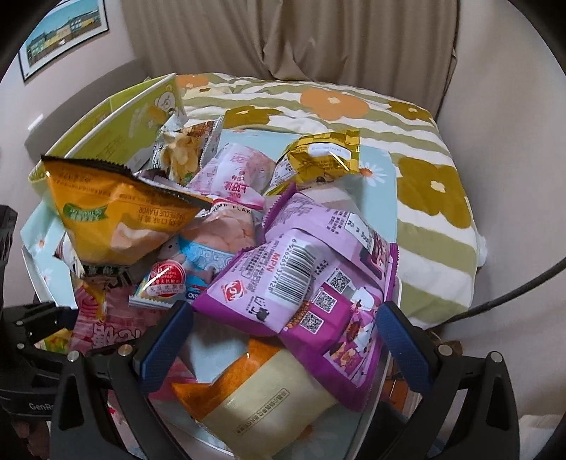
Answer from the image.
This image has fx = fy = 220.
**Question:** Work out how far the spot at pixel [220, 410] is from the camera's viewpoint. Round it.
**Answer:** Depth: 10 cm.

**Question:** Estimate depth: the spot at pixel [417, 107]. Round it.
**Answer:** Somewhere near 80 cm.

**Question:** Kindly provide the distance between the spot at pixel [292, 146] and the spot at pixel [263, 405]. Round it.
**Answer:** Straight line: 24 cm.

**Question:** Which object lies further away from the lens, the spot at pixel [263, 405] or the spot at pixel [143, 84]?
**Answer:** The spot at pixel [143, 84] is further away.

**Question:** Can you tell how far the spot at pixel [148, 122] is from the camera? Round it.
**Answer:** That's 28 cm.

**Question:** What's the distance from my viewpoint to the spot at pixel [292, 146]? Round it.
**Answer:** 22 cm from the camera.

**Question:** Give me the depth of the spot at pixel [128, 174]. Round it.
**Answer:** Roughly 10 cm from the viewpoint.

